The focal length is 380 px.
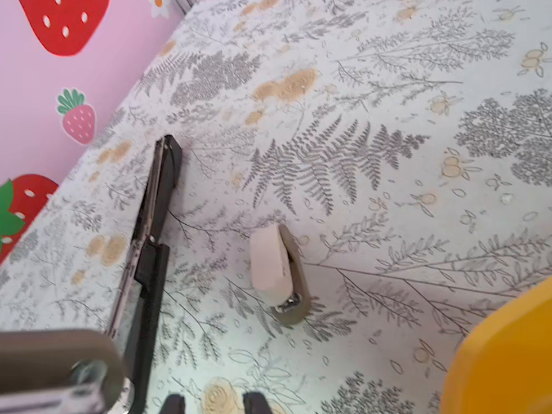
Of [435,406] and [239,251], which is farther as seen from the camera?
[239,251]

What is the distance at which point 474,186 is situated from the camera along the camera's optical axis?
26.5 centimetres

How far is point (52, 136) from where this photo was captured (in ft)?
1.999

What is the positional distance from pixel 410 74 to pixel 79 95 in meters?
0.560

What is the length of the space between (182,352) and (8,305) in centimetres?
31.8

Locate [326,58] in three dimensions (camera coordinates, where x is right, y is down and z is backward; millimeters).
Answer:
(50, -150, -417)

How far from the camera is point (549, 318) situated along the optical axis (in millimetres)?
161

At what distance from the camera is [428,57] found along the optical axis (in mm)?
348

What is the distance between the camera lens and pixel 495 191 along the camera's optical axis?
0.257 m

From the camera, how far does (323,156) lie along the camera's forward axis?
33.9cm

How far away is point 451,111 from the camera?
306 millimetres

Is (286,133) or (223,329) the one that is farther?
(286,133)

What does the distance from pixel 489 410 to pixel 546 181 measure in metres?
0.140

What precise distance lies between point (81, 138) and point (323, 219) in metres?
0.544

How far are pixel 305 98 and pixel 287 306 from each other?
216mm

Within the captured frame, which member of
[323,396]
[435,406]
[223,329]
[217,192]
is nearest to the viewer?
[435,406]

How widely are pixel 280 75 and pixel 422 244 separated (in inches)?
10.24

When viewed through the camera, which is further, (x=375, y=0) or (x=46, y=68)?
(x=46, y=68)

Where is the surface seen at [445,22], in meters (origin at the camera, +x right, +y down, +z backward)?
(0.146, -0.154, -0.362)

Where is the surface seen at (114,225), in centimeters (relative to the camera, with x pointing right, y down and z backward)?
(-19.8, 2.0, -43.5)

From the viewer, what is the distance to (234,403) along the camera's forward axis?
0.823ft

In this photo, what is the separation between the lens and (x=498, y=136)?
0.909 ft

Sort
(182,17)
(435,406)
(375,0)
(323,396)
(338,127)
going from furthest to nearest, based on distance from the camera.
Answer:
(182,17) → (375,0) → (338,127) → (323,396) → (435,406)
